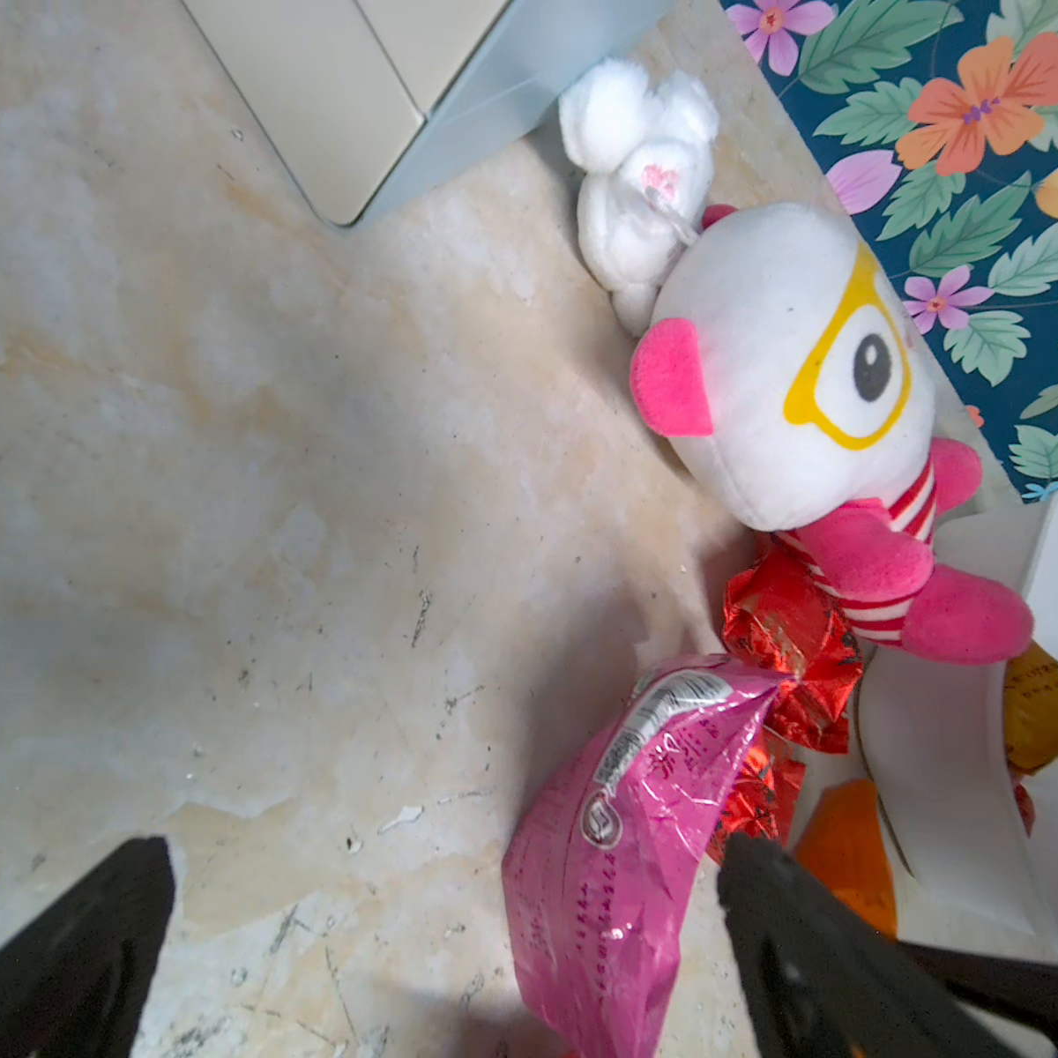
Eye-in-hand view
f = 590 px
With 12 o'clock as straight ahead, which is closer to the direction of the plush doll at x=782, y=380 for a viewer at the camera looking where it looks: 9 o'clock or 3 o'clock? 3 o'clock.
Is it false that the plush doll sits right of the photo's centre? No.
